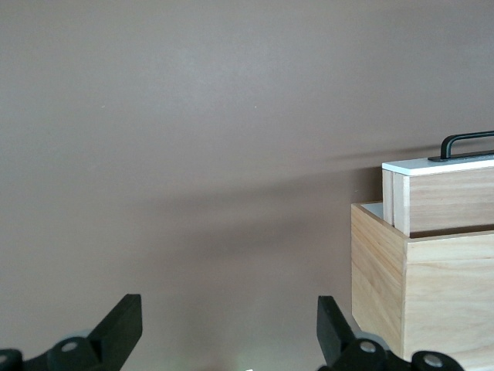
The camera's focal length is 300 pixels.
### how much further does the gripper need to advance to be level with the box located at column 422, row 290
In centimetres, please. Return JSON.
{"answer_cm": 25}

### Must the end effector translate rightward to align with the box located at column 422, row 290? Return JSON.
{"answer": true}

